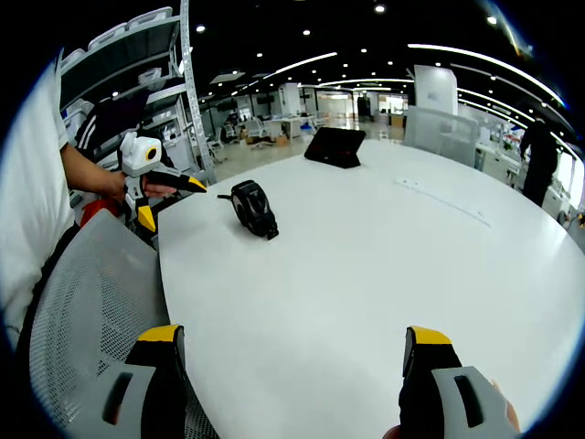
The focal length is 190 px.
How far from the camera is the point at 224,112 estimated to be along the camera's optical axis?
4.93 meters

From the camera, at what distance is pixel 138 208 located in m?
0.23

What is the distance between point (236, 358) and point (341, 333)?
0.11 metres

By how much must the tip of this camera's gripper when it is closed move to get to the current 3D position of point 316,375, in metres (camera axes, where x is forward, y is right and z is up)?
(0.018, 0.016, -0.071)

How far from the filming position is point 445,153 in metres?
0.80

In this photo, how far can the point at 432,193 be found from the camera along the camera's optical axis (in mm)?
386

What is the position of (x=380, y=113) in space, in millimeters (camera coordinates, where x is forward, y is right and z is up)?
(4767, 2656, 3685)

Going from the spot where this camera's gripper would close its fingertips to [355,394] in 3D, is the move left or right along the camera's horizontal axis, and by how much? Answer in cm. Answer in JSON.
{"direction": "right", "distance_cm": 4.9}

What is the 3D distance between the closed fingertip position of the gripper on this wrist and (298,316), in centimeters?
8.1

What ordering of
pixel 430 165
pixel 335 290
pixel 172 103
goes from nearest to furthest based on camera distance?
pixel 335 290, pixel 430 165, pixel 172 103

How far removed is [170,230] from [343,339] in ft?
1.42

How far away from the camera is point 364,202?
0.38 m

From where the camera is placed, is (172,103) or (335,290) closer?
(335,290)

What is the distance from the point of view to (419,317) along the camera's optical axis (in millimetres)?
170

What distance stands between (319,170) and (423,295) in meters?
0.46

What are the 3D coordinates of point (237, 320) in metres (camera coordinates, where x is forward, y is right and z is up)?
(0.202, -0.067, -0.102)

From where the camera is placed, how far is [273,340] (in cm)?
17.9

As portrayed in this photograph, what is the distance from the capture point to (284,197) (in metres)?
0.44

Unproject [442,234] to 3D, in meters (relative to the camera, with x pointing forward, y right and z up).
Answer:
(0.269, 0.260, -0.004)

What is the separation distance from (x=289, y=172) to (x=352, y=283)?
0.43 meters

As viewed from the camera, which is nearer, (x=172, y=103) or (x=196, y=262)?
(x=196, y=262)

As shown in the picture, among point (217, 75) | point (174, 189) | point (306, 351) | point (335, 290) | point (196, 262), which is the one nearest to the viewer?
point (306, 351)

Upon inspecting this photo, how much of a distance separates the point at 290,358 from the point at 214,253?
0.715 ft

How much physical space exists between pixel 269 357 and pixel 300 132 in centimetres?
521.7

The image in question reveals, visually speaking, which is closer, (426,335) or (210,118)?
(426,335)

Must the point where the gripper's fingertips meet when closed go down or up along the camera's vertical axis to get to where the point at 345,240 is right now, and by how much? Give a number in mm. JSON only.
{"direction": "up", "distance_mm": 50}

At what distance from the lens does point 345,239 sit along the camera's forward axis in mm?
295
